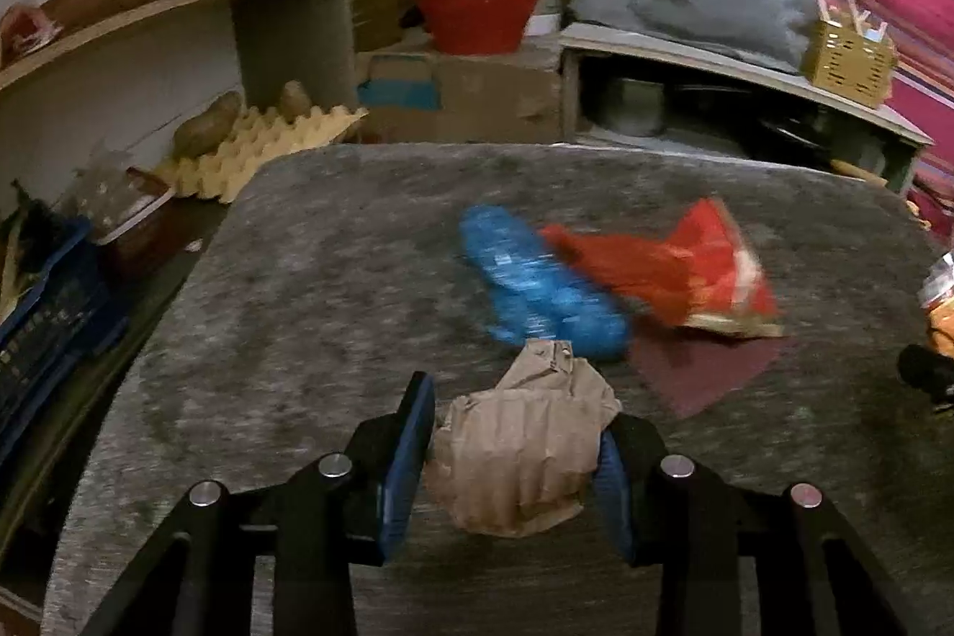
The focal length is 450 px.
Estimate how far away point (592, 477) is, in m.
0.096
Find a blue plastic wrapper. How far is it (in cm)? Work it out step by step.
Position in the image: (538, 297)
Edges: (496, 337), (561, 263)
Size in pixels = sqrt((561 - 496)^2 + (337 - 263)^2) = 98 px
Actual size: about 5.2 cm
Distance = focal length * actual size / size in pixels = 450 * 5.2 / 98 = 23.9 cm
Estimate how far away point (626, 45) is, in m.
0.675
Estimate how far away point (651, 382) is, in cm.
21.6
